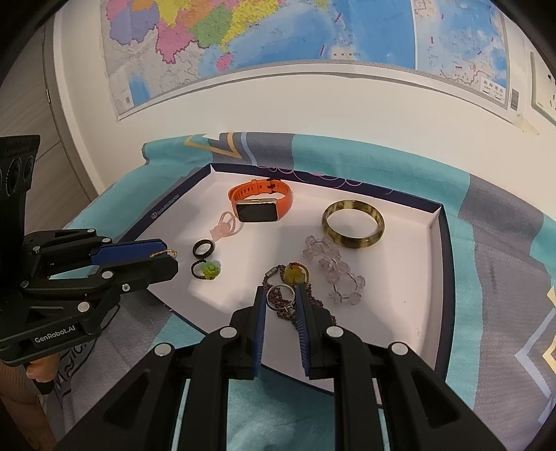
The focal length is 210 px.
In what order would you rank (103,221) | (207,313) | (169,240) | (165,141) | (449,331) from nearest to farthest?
(449,331) < (207,313) < (169,240) < (103,221) < (165,141)

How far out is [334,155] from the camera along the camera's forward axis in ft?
0.871

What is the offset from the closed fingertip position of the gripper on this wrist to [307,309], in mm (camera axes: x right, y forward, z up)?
(12, -32, 4)

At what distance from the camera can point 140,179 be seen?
0.371 meters

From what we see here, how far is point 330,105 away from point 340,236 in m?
0.186

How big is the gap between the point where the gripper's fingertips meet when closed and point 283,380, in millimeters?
55

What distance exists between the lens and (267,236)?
8.07 inches

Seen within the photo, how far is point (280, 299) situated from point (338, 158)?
0.671 feet

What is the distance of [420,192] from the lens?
0.229 meters

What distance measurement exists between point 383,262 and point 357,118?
192 mm

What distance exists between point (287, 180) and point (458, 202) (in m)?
0.231

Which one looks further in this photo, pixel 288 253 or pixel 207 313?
pixel 288 253

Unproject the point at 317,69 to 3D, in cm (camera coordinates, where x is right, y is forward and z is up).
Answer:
(5.0, 20.8, 22.1)

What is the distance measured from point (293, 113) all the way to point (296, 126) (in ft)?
0.066

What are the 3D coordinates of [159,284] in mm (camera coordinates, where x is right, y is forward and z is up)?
(-114, 178, -43)

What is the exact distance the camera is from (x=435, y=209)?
0.172 metres

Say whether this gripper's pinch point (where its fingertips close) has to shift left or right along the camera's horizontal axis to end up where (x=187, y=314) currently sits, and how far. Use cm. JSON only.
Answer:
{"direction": "left", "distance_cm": 7.6}

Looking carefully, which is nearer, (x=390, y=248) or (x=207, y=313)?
(x=207, y=313)

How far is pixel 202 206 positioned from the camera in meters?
0.254

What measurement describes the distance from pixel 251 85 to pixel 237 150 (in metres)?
0.115

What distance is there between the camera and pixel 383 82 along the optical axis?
18.1 cm

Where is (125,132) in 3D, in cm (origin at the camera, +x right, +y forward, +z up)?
(-50.6, 49.9, 35.4)

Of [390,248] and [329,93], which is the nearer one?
[390,248]

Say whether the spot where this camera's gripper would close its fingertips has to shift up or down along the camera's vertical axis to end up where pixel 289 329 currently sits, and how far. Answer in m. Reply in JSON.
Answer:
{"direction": "down", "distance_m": 0.026}

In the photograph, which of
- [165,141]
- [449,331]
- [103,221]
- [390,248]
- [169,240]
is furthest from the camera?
[165,141]

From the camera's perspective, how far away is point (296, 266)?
160mm

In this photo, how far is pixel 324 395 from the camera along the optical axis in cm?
10.5
